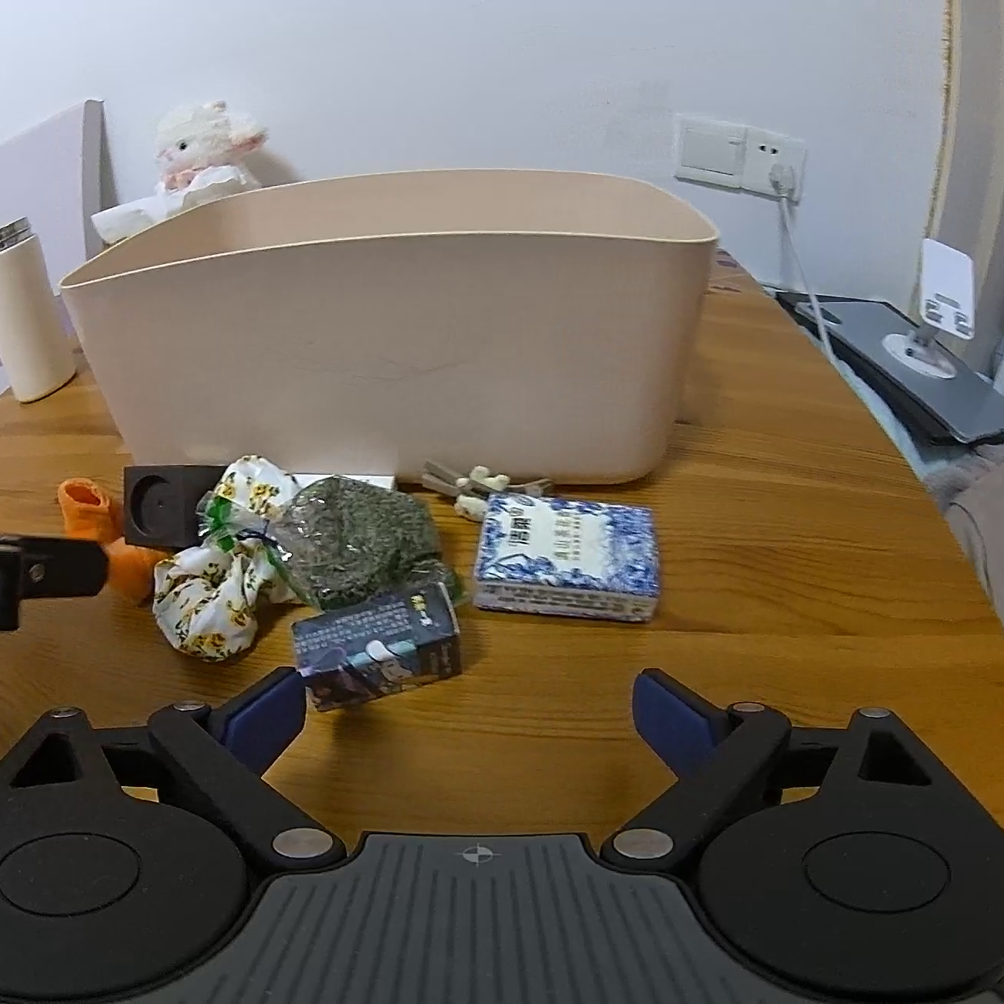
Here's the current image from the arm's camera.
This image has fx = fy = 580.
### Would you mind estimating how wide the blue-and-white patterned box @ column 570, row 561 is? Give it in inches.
2.5

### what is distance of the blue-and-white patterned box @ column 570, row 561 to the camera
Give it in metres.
0.192

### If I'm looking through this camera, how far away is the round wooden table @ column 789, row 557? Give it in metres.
0.220

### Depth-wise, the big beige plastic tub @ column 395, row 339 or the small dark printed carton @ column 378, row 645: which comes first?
small dark printed carton

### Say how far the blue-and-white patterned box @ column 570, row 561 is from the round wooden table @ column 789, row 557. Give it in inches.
4.2

